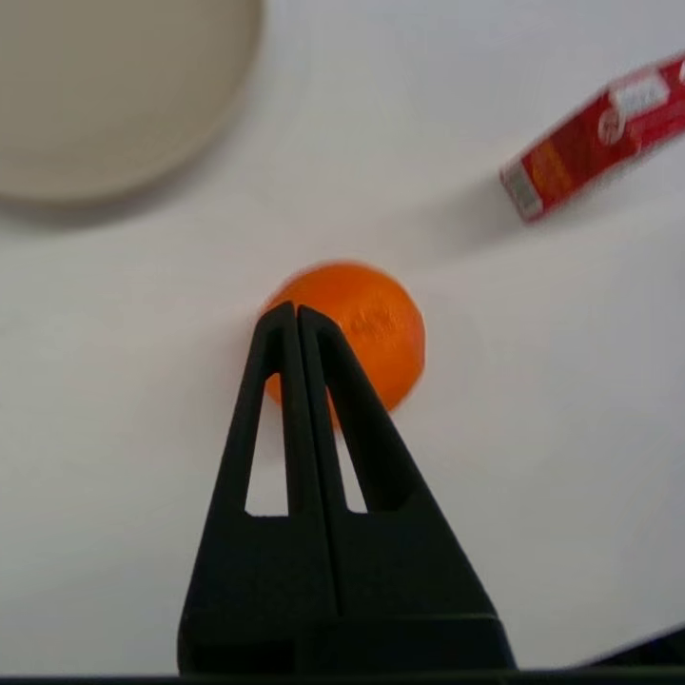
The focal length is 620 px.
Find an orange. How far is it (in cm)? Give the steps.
Location: (344, 288)
Endpoints: (301, 272), (422, 369)
Span in pixels = √((422 − 301)² + (369 − 272)²) = 155 px
Actual span ≈ 6.5 cm
Depth = focal length × actual span / span in pixels = 620 × 6.5 / 155 = 26.0 cm
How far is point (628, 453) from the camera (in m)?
0.325
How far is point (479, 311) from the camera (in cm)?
32.5
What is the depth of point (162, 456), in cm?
29.5
